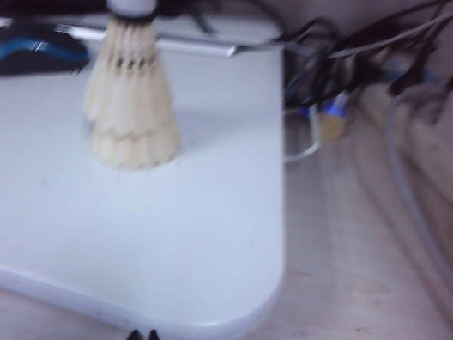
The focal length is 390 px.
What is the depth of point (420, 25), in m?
0.488
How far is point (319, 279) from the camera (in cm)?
26.6
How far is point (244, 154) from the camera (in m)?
0.274
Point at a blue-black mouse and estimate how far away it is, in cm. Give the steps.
Position in the image: (27, 47)
Edges: (33, 22), (33, 73)
Size in the image = 73 − 22 = 51 px
Actual size ≈ 4.6 cm
Distance from the camera = focal length × actual size / size in the image = 390 × 4.6 / 51 = 35.2 cm
